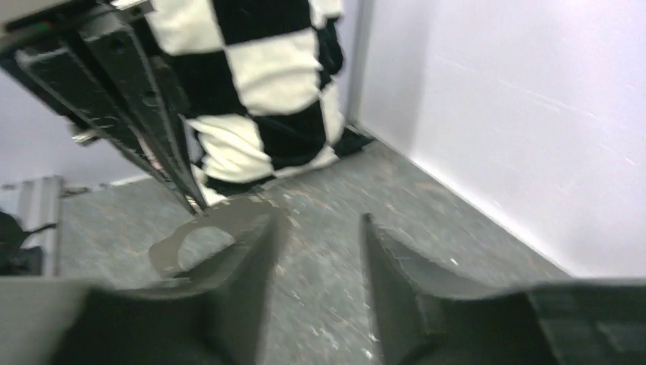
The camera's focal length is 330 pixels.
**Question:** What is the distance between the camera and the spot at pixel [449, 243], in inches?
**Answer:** 22.7

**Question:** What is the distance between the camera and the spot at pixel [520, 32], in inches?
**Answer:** 21.0

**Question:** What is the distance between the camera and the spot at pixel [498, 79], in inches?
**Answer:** 23.0

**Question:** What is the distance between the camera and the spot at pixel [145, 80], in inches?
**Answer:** 7.2

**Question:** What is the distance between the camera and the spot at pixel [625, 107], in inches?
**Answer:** 17.6

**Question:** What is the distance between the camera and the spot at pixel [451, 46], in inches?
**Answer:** 25.4

